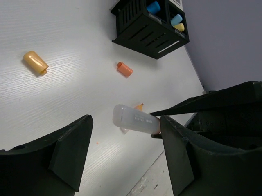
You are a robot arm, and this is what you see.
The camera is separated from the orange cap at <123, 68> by 42.8 cm.
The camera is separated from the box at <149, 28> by 39.8 cm.
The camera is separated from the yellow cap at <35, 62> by 28.8 cm.
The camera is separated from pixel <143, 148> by 42.9 cm.
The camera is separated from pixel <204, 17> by 67.3 cm.
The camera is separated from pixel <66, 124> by 31.5 cm.
